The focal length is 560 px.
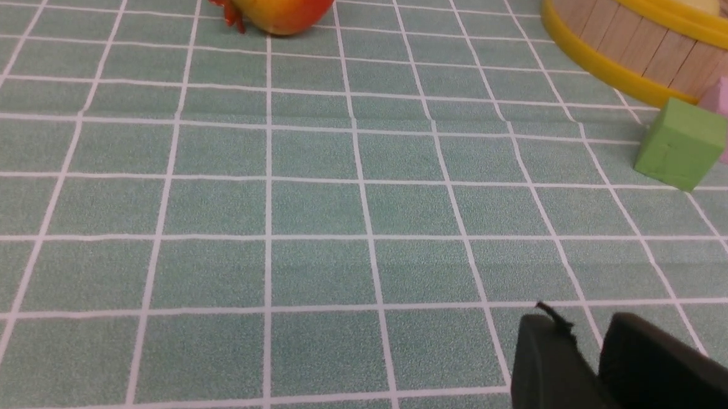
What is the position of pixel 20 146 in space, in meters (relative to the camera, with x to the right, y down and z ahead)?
(-0.165, -0.028, 0.271)

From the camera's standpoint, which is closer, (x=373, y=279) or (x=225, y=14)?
(x=373, y=279)

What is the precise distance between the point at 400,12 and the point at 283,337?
286 millimetres

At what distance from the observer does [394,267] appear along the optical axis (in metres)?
0.254

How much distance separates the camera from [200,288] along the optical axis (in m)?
0.232

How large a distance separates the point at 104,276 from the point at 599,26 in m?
0.339

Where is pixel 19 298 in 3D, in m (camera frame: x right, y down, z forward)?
(-0.133, 0.036, 0.218)

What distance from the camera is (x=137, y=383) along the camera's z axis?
20.2cm

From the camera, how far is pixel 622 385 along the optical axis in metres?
0.102

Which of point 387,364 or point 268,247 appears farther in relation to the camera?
point 268,247

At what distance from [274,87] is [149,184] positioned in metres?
0.103

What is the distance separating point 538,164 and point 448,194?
64 millimetres

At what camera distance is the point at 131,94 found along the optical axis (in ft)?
1.017

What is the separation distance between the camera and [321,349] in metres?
0.221

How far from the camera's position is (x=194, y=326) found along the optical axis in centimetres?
22.0

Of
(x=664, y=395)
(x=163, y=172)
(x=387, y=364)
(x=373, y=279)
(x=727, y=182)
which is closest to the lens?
(x=664, y=395)

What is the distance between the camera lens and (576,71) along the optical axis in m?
0.397

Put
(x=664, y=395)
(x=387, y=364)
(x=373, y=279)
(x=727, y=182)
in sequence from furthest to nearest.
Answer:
(x=727, y=182) > (x=373, y=279) > (x=387, y=364) > (x=664, y=395)

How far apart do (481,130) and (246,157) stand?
0.139 m

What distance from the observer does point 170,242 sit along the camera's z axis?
24.6cm

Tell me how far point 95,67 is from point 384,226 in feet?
0.630

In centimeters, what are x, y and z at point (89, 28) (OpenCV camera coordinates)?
(-16.8, -10.8, 34.8)

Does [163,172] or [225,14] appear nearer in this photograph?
[163,172]
